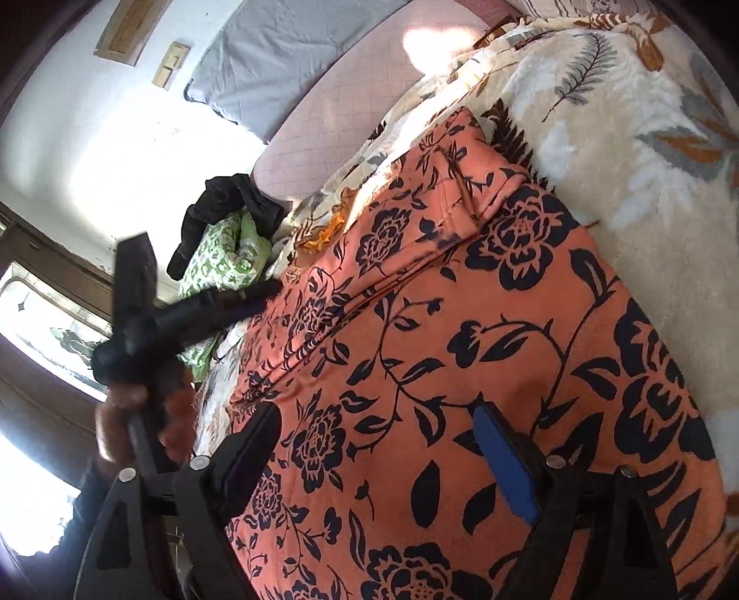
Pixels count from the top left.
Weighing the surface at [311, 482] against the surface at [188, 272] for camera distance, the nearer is the surface at [311, 482].
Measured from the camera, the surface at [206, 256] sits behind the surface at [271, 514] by 36.9 cm.
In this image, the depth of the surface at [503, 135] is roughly 19.7 cm.
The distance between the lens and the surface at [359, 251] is 27.3 cm.
